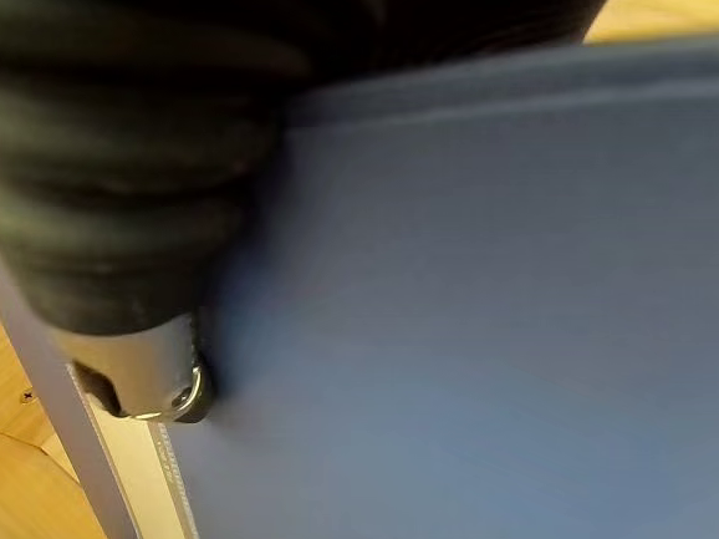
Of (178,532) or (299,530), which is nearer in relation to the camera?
(299,530)

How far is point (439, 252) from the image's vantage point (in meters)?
0.063

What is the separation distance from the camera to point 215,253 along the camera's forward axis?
7.4cm

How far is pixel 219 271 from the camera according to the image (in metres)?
0.084

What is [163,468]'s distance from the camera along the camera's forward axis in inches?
4.95

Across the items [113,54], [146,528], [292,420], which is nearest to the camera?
[113,54]

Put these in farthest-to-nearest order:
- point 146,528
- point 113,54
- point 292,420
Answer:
point 146,528, point 292,420, point 113,54

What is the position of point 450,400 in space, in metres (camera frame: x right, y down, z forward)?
(0.017, 0.024, 0.074)

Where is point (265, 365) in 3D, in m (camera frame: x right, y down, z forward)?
(-0.022, 0.023, 0.091)

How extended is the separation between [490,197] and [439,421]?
0.044 m

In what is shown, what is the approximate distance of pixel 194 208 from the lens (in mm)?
61

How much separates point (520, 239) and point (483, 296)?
1.0 centimetres

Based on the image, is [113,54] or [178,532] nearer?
[113,54]

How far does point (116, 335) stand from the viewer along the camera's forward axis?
73 millimetres

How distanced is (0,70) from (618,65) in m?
0.075

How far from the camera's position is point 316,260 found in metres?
0.072

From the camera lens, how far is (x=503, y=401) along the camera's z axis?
70mm

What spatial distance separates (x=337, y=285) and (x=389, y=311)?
0.011 metres

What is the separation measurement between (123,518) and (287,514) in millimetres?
107

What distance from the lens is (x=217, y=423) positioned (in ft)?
0.347

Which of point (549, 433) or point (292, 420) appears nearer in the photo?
point (549, 433)

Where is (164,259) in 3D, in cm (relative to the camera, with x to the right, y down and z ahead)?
(-3.2, -0.2, 6.3)
